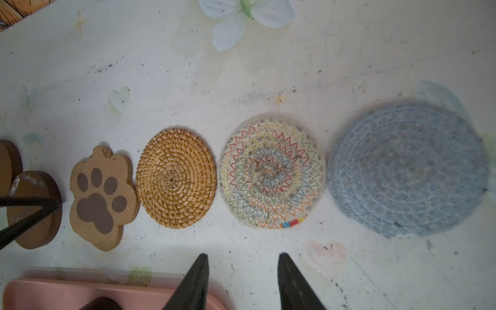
Input: Relative to my gripper, is the pale blue round seen at (409,167) on the left or the right?
Output: Right.
Input: How far forward of the tool tip is the pale blue round seen at (409,167), along the tool axis?
Output: Approximately 0.06 m.
Input: Along the approach direction, how far must the gripper still advance to reach the golden woven round seen at (176,175)?
Output: Approximately 0.11 m.
Input: Camera view: the golden woven round seen at (176,175) left or right of the gripper?
Output: Left.
